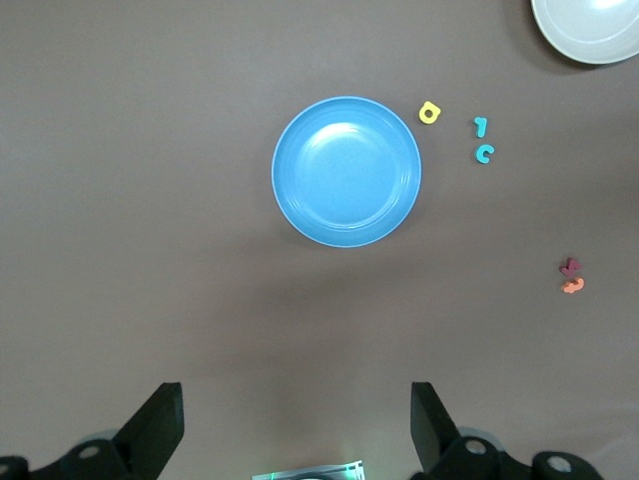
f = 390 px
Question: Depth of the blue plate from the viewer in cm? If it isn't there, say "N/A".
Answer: about 52.8 cm

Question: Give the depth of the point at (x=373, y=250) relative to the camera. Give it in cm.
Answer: about 56.5 cm

